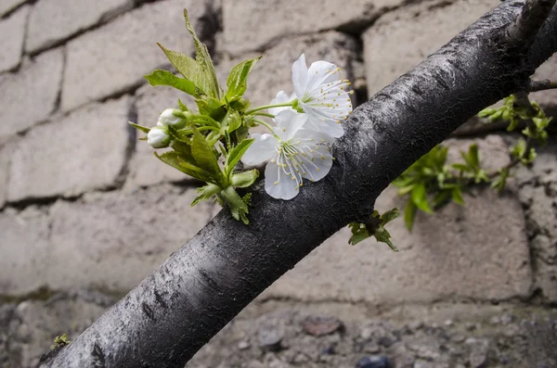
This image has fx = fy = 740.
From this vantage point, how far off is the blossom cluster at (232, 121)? 0.302 meters
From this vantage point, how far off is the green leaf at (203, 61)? 0.316 meters
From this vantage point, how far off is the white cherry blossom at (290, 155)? 0.314 meters
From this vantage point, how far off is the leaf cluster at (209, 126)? 0.305 meters
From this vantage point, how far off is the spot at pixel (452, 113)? 0.321 meters
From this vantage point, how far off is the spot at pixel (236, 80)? 0.313 meters
